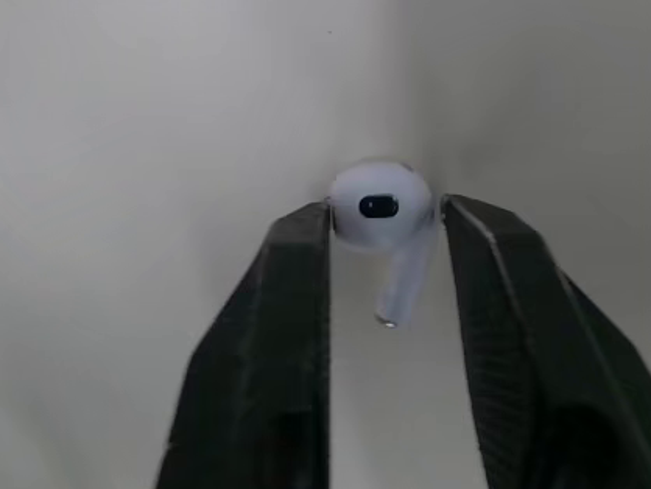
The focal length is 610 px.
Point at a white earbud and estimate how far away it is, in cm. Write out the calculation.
Location: (383, 206)
Opposite edges: (360, 163), (420, 288)
Apparent size = sqrt((420 - 360)**2 + (288 - 163)**2) = 139 px
Actual size ~ 2.5 cm
Depth = focal length * actual size / apparent size = 610 * 2.5 / 139 = 11.0 cm
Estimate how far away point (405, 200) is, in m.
0.103
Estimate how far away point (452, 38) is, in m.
0.096
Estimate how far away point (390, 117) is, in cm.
10.1
